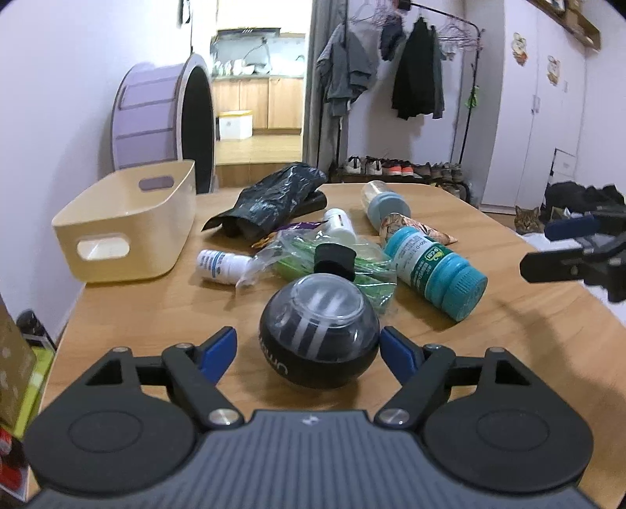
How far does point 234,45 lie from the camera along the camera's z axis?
108.96 inches

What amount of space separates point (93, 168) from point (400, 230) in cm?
114.1

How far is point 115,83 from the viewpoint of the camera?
0.87 m

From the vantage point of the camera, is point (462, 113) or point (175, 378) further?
point (462, 113)

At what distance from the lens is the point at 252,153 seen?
228.1cm

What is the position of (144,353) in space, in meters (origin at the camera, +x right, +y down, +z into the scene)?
(-0.116, 0.063, 0.175)

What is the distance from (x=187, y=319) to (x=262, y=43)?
3.91m

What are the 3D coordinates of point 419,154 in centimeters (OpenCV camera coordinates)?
(83.7, -83.6, 201.0)

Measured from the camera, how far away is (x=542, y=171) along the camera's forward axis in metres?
1.70

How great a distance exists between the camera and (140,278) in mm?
241

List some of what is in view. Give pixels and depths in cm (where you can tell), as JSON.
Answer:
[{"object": "wooden bench", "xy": [531, 336], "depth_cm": 19.3}, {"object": "small white bottle", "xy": [221, 266], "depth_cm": 23.2}, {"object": "grey-blue jar", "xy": [385, 206], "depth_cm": 31.8}, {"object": "black gyro ball", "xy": [319, 333], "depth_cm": 13.1}, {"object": "crumpled black bag", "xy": [274, 200], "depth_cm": 31.0}, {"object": "patterned paper cone", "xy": [419, 227]}]

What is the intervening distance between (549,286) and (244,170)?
79.66 inches

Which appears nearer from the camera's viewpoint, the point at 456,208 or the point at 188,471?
the point at 188,471

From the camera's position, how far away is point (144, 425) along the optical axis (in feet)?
0.17

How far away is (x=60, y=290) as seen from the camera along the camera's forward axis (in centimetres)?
68.1

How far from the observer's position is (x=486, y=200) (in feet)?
5.93

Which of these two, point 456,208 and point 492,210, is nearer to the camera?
point 456,208

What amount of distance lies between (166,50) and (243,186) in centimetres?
115.9
